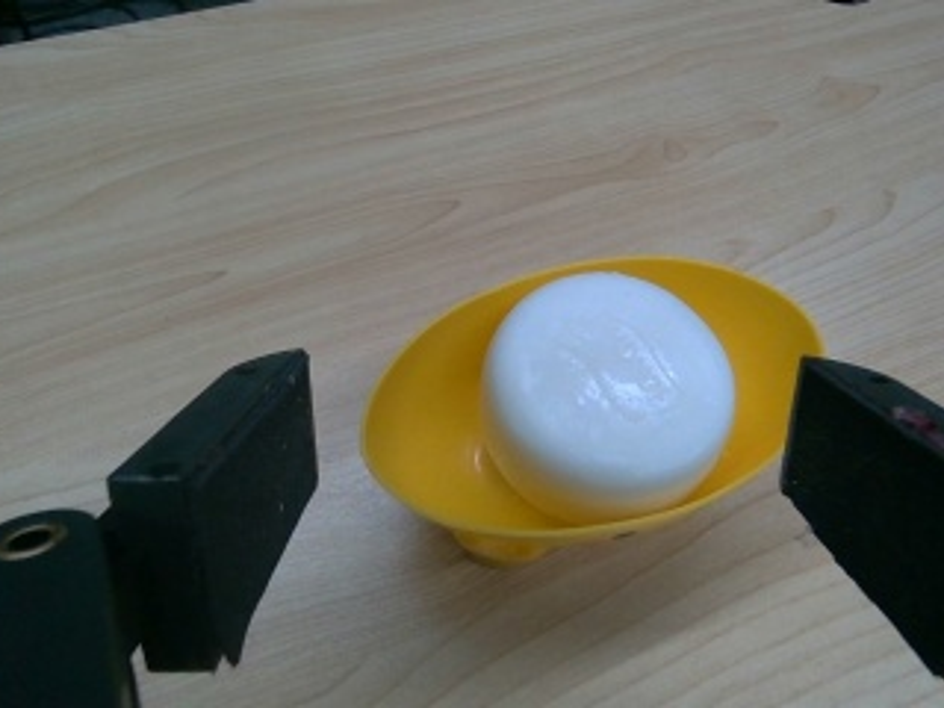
the round white soap bar width estimate: 6.2 centimeters.
the yellow bowl camera depth: 17.3 centimeters.
distance the round white soap bar @ column 606, row 373 to the yellow bowl @ column 423, row 449: 5.3 centimeters.
